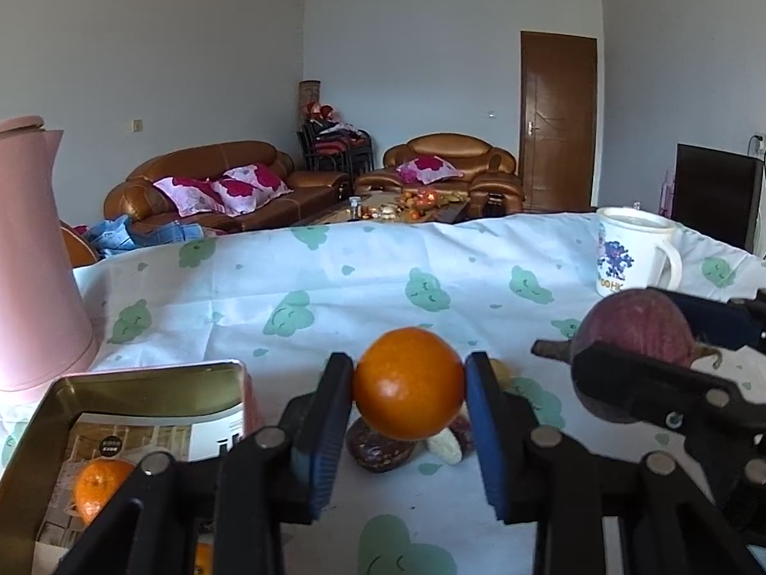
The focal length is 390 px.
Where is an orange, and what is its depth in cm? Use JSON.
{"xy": [411, 380], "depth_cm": 10.7}
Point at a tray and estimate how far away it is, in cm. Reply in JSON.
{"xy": [194, 388], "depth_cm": 21.7}
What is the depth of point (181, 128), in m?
2.645
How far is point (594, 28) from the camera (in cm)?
346.1
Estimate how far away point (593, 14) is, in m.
3.401
